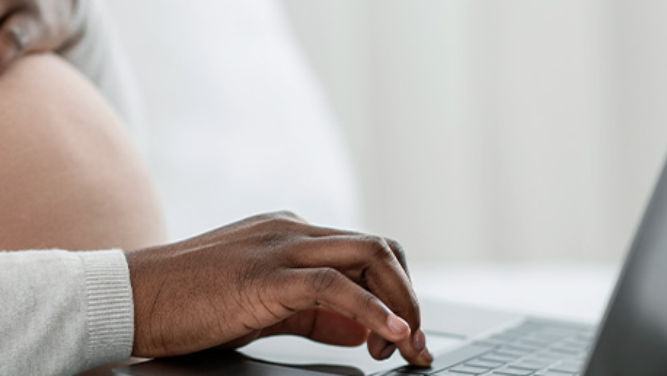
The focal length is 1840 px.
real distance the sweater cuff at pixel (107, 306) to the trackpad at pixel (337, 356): 0.142 m
